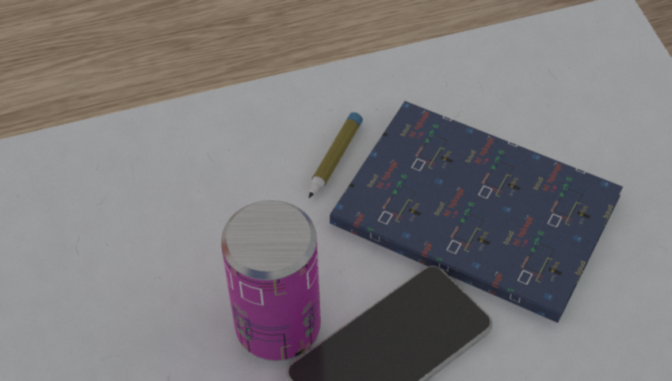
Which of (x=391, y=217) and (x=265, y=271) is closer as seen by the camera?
(x=265, y=271)

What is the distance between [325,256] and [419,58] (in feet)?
0.752

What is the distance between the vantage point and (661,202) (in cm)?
97.7

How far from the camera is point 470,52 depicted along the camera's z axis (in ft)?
3.540

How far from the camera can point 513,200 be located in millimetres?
965

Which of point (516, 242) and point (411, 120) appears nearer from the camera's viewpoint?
point (516, 242)

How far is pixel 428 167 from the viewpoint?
986 mm

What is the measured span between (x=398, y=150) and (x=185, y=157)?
0.181m

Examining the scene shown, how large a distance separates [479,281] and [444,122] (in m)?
0.159

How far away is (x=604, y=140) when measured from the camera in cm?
101.6

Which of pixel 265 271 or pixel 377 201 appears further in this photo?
pixel 377 201

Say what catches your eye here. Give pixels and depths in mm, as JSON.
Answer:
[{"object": "marker", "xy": [335, 152], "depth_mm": 997}, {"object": "book", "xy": [479, 209], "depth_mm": 960}]

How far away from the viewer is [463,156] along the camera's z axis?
0.992 metres

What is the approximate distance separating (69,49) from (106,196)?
1.246 meters

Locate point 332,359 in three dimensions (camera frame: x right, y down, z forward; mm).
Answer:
(-3, 126, 886)

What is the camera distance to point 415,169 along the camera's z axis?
3.231ft

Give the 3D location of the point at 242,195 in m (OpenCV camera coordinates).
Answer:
(-0.078, 0.004, 0.987)

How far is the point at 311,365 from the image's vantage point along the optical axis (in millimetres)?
883
